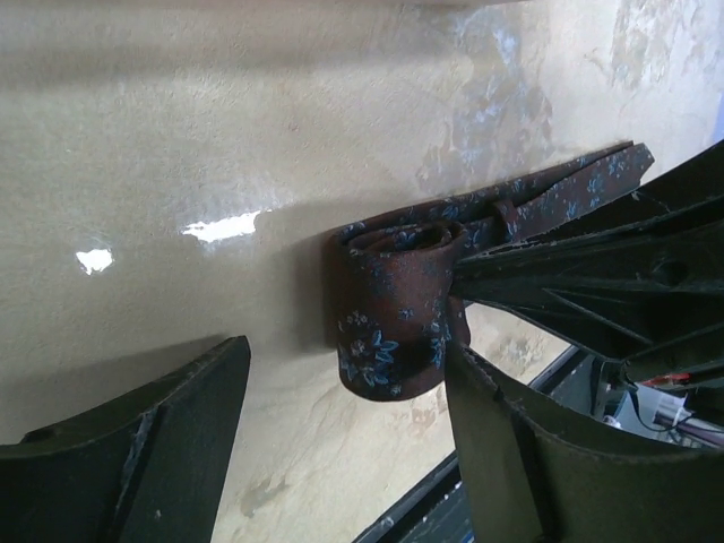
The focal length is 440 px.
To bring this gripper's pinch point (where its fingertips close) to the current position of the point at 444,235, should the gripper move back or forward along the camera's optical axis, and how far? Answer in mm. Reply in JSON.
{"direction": "forward", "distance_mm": 24}

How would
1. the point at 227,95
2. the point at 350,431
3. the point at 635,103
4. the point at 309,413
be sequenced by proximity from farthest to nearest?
the point at 635,103, the point at 350,431, the point at 309,413, the point at 227,95

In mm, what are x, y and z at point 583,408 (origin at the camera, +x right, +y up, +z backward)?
(224, -140, -459)

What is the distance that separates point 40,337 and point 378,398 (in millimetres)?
103

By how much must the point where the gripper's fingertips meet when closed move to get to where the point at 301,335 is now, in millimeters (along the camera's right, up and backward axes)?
(-19, 1, -27)

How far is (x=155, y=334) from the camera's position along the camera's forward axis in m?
0.134

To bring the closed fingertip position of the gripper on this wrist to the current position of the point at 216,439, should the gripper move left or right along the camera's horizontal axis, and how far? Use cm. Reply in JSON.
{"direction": "left", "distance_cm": 3.2}

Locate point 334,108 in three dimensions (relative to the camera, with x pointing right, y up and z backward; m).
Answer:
(-0.013, 0.060, -0.159)

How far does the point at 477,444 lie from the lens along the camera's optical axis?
10.4 cm

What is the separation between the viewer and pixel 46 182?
0.106m

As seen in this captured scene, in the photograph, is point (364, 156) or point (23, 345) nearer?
point (23, 345)

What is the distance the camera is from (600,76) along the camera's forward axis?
0.303 metres

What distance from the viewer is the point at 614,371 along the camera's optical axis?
48.0 cm

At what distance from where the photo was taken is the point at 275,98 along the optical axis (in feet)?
0.467

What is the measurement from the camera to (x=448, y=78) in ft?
0.645

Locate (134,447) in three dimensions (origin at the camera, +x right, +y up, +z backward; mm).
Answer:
(-40, -29, -74)

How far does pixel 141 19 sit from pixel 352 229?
9.5 centimetres

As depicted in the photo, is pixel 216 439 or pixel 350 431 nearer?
pixel 216 439

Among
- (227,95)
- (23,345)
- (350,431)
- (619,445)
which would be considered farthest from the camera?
(350,431)

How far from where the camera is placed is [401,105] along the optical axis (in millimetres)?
181

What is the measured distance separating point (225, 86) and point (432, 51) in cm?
9.7

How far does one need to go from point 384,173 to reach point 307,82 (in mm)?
50

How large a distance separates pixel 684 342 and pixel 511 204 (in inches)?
4.29

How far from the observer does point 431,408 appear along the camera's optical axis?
0.258 meters

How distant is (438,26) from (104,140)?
140 mm

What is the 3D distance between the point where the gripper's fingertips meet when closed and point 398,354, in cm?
2.0

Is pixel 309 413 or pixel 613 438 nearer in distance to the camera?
pixel 613 438
